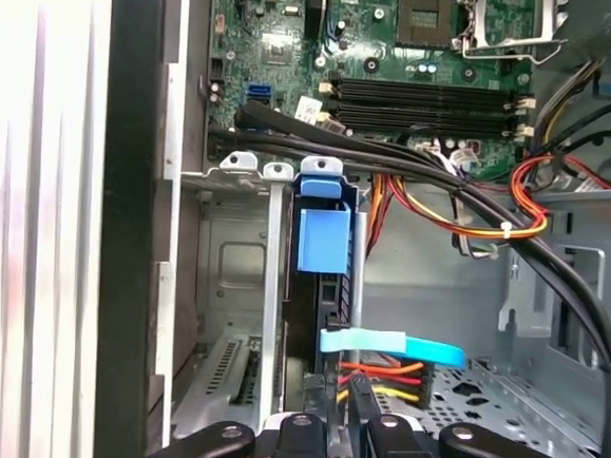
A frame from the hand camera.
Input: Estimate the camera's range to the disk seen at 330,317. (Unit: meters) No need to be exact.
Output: 0.18 meters
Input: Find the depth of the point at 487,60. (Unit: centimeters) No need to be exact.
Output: 32 centimeters
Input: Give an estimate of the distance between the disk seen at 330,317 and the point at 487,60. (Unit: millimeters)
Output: 251 millimeters
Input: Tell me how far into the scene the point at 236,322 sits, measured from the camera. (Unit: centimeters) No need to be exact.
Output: 33 centimeters
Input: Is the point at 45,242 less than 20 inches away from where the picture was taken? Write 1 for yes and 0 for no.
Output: 1
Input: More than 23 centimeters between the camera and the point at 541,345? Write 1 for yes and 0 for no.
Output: 1
